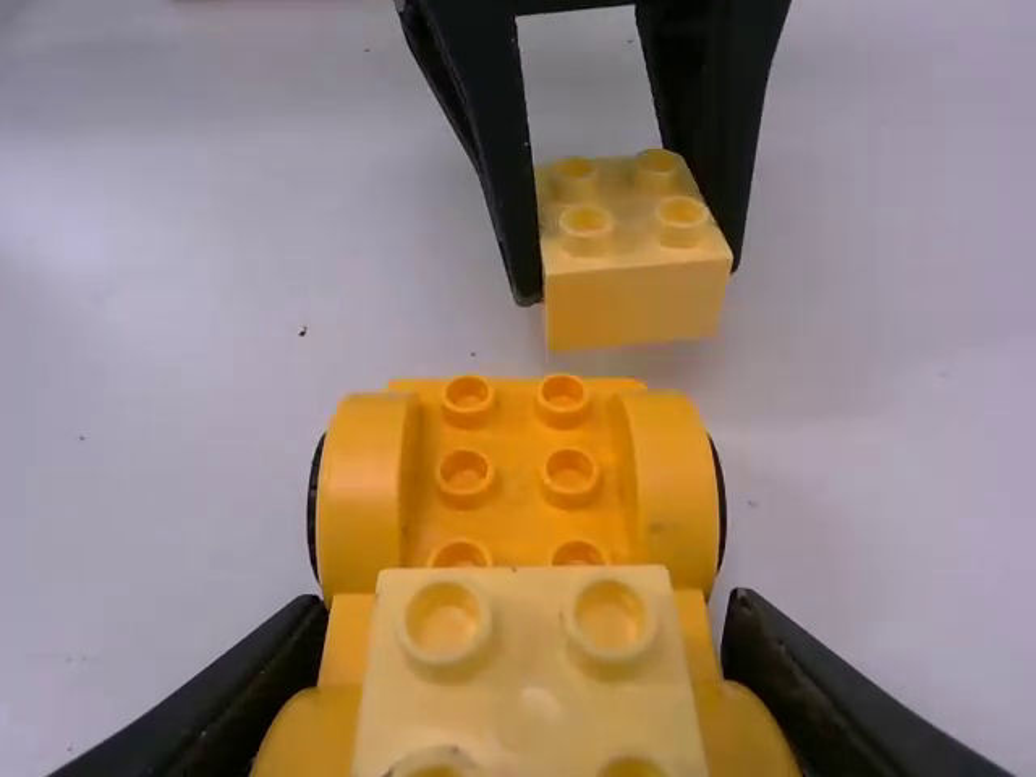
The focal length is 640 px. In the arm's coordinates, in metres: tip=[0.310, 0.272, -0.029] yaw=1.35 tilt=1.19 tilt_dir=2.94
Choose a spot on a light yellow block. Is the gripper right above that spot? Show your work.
Light yellow block: at (544, 670)
Where the gripper would land: (524, 628)
Error right in the image ≈ 0.003 m
Error up in the image ≈ -0.016 m
Image right, in the arm's axes = (cos(yaw), sin(yaw)) = (cos(1.35), sin(1.35)) = (0.219, 0.976)
Image up, in the arm's axes = (-sin(yaw), cos(yaw)) = (-0.976, 0.219)
Move = error right × image right + error up × image up = 0.003 × (0.219, 0.976) + (-0.016) × (-0.976, 0.219) = (0.016, -0.001) m
New position = tip + move = (0.310, 0.272) + (0.016, -0.001) = (0.326, 0.271) m
Distance to move = √(0.016² + (-0.001)²) = 0.016 m
Lined up (within 0.02 m)? 0.016 < 0.02, so yes
